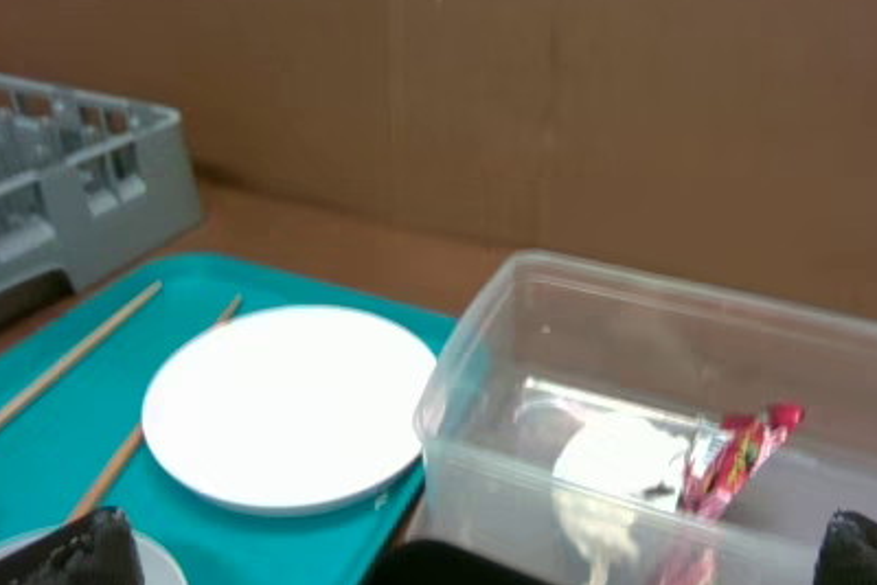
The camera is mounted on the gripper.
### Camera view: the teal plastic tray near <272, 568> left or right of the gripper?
left

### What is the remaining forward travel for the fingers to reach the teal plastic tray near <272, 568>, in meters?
0.198 meters

